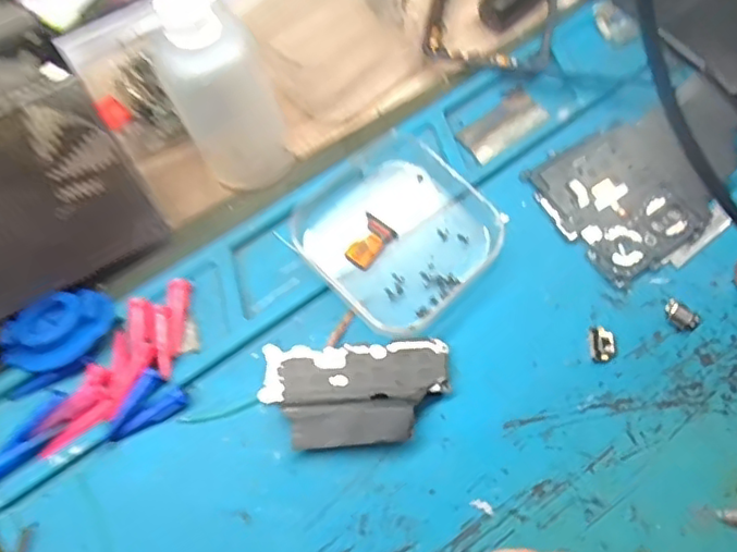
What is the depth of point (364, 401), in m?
0.22
